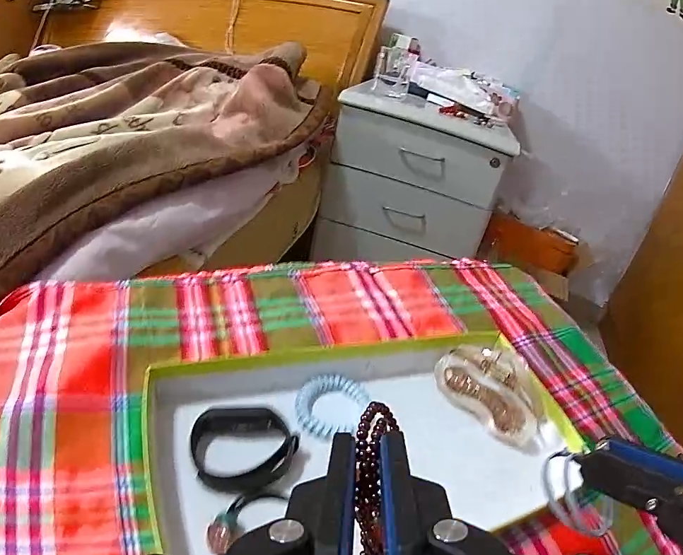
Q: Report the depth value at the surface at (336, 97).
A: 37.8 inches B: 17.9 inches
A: A
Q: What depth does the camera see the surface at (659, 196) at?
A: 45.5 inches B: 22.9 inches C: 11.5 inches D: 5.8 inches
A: A
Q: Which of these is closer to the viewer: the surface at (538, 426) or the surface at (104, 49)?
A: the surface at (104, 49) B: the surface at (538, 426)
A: B
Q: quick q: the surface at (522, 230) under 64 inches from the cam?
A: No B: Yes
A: B
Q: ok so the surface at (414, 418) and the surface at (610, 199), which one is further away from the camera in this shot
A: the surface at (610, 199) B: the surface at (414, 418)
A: A
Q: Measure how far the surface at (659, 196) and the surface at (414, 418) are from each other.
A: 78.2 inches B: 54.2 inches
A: B
